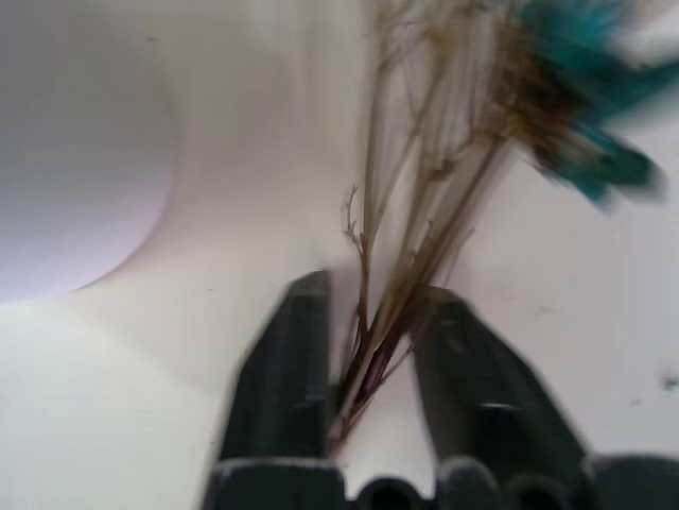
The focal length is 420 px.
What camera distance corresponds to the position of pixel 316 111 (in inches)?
4.20

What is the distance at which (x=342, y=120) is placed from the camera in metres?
0.103

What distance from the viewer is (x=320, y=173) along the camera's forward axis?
104 millimetres

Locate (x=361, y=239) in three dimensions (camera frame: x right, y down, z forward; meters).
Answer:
(0.006, -0.003, 0.100)

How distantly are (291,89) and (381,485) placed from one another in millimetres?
92

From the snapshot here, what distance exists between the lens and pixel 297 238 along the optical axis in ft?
0.347

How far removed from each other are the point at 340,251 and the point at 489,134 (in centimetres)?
4.5

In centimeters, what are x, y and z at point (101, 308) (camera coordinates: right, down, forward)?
(-5.8, 1.4, 10.3)

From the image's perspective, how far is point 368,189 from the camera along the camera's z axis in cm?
9.9

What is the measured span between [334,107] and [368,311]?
0.051 m

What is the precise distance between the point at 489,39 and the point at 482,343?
7.0cm

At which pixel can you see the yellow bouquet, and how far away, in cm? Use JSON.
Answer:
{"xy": [425, 202], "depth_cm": 9.9}

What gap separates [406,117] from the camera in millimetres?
99

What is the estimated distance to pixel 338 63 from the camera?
10.4 centimetres

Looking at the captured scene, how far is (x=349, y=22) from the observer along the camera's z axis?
103 mm
